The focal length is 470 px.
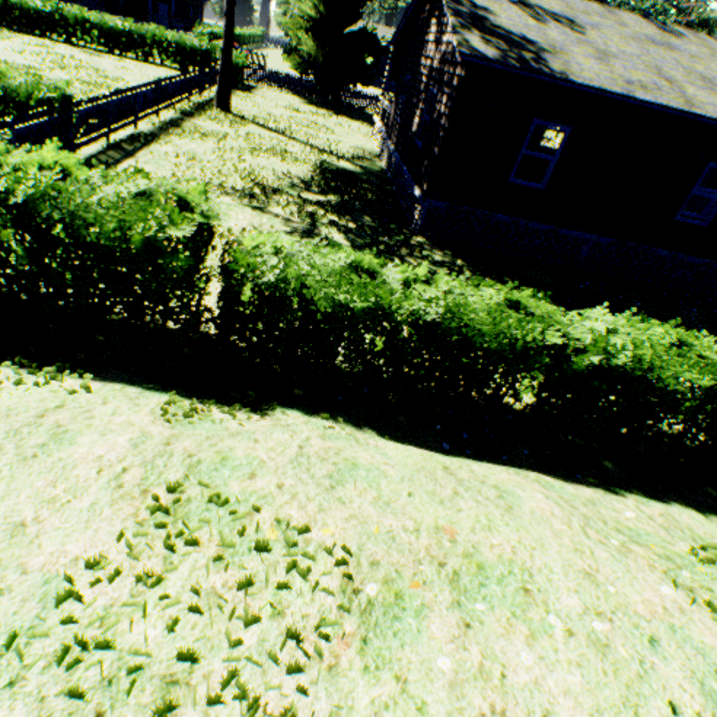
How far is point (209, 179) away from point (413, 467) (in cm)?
1141

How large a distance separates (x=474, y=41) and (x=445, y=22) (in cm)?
441

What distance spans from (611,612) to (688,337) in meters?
4.90

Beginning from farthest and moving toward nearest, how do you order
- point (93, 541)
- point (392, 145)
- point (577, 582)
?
point (392, 145) > point (577, 582) > point (93, 541)

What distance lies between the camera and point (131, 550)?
2.94 metres

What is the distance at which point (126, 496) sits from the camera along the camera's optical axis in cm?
342

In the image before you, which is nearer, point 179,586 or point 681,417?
point 179,586

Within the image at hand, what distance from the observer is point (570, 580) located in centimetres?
354

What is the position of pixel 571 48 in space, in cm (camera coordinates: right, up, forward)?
(518, 759, 1136)

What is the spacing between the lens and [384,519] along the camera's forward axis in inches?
147

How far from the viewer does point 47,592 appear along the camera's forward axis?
2.65 m

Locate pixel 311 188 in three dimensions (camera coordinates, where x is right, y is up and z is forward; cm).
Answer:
(-156, 548, 1468)

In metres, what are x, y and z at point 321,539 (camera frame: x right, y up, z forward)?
(-0.28, -1.28, 3.37)

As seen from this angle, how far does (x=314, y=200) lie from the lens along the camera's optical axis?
13.7 metres

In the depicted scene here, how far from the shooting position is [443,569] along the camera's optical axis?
341cm

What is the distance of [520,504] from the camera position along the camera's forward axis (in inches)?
171

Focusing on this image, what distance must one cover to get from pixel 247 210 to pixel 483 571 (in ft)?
34.6

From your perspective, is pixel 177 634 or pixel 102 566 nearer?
pixel 177 634

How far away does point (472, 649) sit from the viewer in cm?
287

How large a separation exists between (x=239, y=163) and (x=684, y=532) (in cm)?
1457

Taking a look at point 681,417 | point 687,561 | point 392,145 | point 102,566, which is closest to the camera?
point 102,566

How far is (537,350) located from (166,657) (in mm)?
5096

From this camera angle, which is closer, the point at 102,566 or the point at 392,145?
the point at 102,566
